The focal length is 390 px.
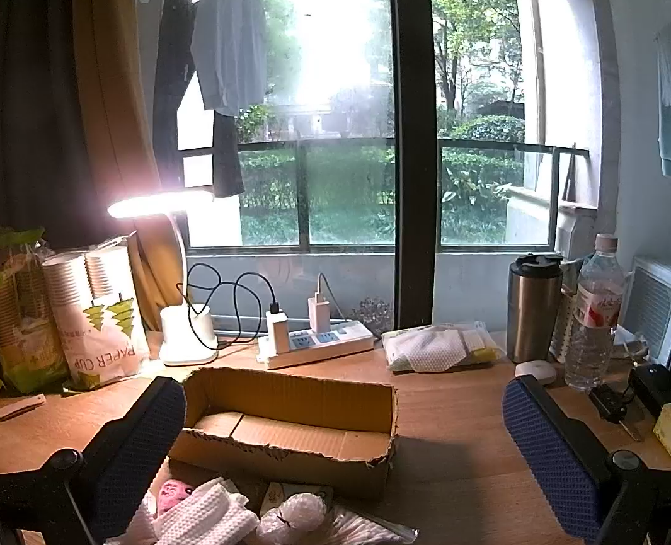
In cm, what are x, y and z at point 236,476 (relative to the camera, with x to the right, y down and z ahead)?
(-10.5, 21.7, 36.2)

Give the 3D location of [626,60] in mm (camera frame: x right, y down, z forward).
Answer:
(1474, -1070, 1328)

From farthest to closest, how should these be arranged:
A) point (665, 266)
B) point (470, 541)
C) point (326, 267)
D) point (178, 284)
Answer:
point (665, 266)
point (326, 267)
point (178, 284)
point (470, 541)

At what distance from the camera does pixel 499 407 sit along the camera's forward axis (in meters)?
0.474

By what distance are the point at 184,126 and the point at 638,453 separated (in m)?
0.932

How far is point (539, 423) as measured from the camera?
0.286 feet

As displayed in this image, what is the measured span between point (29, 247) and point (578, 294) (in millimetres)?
809

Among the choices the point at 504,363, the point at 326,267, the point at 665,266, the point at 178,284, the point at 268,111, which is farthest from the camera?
the point at 665,266

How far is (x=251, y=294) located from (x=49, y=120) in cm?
52.6

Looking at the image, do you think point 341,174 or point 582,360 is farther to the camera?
point 341,174

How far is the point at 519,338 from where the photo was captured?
1.851ft

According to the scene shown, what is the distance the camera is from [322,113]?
708mm

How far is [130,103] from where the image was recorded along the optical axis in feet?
1.768

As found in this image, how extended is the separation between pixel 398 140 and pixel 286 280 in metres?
0.363

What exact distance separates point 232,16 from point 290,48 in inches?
5.61

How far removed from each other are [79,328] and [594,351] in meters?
0.741

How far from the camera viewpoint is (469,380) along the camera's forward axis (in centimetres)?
54.4

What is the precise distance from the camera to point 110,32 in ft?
1.553

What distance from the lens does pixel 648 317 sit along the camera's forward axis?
66.97 inches

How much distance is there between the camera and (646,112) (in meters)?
1.406

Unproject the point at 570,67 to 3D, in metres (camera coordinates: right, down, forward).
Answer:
(0.997, -0.867, 1.258)

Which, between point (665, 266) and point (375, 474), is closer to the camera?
point (375, 474)

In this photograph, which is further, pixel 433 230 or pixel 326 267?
pixel 326 267
